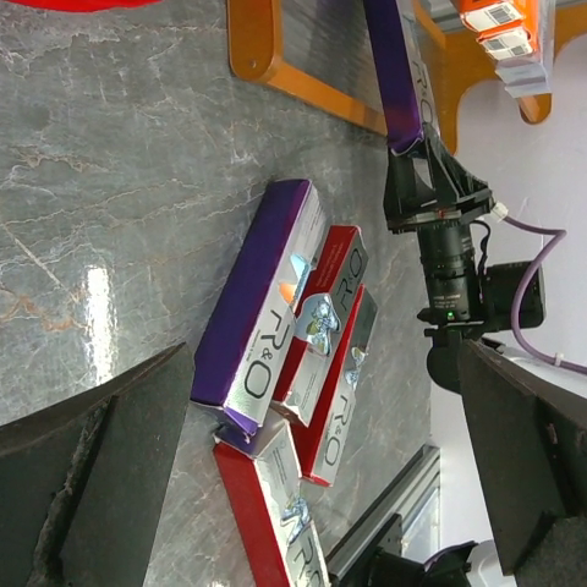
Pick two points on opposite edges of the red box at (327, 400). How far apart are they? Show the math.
Real size ≈ 18.3 cm
Edge pixels: (306, 477), (360, 286)
Size in pixels = √((360 − 306)² + (477 − 286)²) = 198 px
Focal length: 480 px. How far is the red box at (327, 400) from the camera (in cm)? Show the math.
Depth = focal length × real size ÷ size in pixels = 480 × 18.3 ÷ 198 = 44.4 cm
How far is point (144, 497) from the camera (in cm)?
11.1
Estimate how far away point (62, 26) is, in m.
0.243
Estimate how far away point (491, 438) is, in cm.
11.9
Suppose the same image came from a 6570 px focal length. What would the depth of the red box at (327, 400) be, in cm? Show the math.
Depth = focal length × real size ÷ size in pixels = 6570 × 18.3 ÷ 198 = 607.2 cm
